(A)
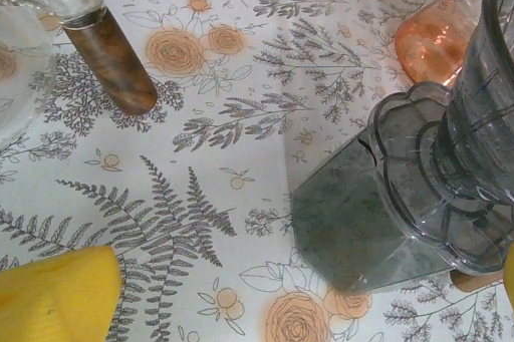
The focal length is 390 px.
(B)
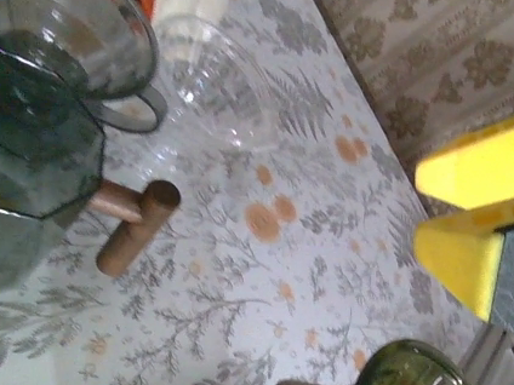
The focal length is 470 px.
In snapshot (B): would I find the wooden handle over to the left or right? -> left
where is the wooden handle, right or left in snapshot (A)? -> left
